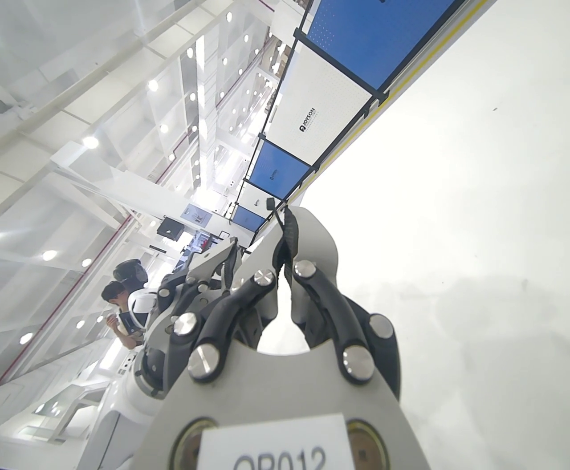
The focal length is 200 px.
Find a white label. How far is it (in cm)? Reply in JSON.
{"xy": [271, 440], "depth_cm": 4.7}
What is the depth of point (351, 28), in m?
1.728
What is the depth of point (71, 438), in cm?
368.1
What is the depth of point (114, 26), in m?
3.806
